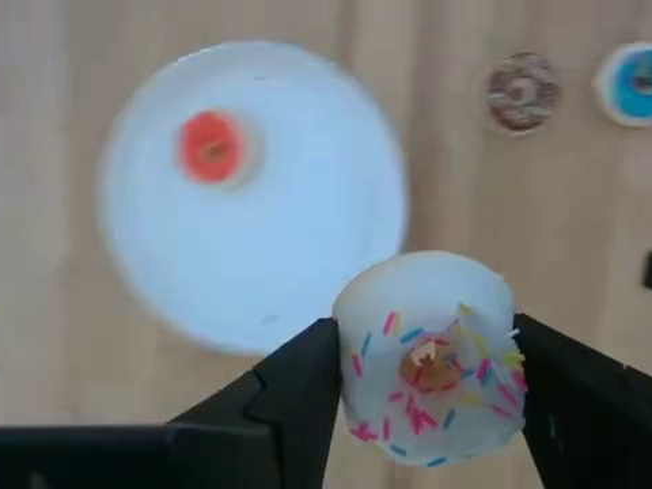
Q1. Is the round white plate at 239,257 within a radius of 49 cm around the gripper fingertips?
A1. yes

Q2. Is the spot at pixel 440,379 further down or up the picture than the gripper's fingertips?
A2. down

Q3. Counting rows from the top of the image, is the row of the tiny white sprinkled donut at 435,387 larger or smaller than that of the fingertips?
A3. larger

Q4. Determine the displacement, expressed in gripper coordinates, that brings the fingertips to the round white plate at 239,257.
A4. left 10.5 cm, down 5.3 cm, forward 18.3 cm

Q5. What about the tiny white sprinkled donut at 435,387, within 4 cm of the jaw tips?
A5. yes

